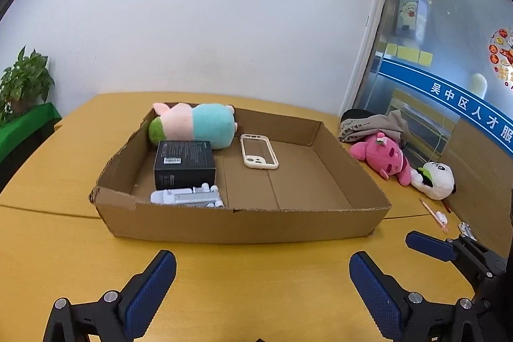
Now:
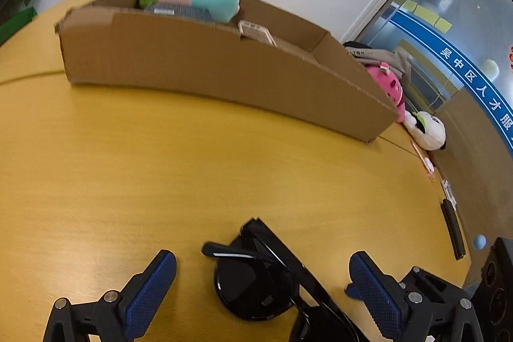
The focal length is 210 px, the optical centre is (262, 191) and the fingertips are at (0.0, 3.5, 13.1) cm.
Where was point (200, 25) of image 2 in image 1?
[201, 210]
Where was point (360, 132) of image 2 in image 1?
[357, 232]
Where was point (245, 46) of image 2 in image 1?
[239, 214]
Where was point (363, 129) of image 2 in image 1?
[360, 230]
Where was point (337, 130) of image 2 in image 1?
[335, 238]
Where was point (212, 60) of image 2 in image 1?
[217, 226]
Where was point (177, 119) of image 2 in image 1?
[202, 268]
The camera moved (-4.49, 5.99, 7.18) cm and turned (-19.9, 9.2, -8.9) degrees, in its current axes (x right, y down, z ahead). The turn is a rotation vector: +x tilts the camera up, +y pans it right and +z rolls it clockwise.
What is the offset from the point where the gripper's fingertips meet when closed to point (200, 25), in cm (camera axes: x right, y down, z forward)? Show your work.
Same point in image 1: (201, 210)
Lens distortion: too large to triangulate
Estimated depth ≈ 11.5 cm
Right of the camera ≈ -4.6 cm
Down from the camera ≈ -12.3 cm
From the fingertips = (right, down, depth) − fingertips = (-4.6, -12.3, 11.5) − (0.0, 3.5, 13.1) = (-4.6, -15.8, -1.6) cm
Between the fingers? no
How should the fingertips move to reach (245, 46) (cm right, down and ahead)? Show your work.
Same point in image 1: (239, 214)
Lens distortion: too large to triangulate
Estimated depth ≈ 14.1 cm
Right of the camera ≈ -1.4 cm
Down from the camera ≈ -11.7 cm
From the fingertips = (right, down, depth) − fingertips = (-1.4, -11.7, 14.1) − (0.0, 3.5, 13.1) = (-1.4, -15.2, 1.0) cm
Between the fingers? no
